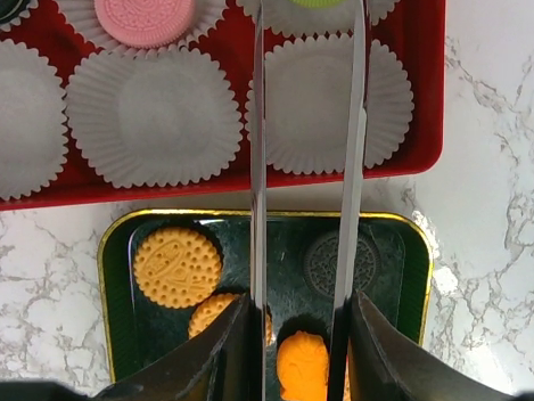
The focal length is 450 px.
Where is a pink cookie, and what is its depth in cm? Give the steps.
Location: (145, 8)
Edge pixels: (96, 10), (194, 10)
Span in pixels = 194 − 96 = 98 px
Real span ≈ 4.4 cm
Distance from the camera = focal length × real span ÷ span in pixels = 450 × 4.4 ÷ 98 = 20.2 cm
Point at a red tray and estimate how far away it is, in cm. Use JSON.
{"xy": [413, 29], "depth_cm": 20.2}
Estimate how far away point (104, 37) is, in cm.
20.0
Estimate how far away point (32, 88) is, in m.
0.208
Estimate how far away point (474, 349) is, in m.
0.298
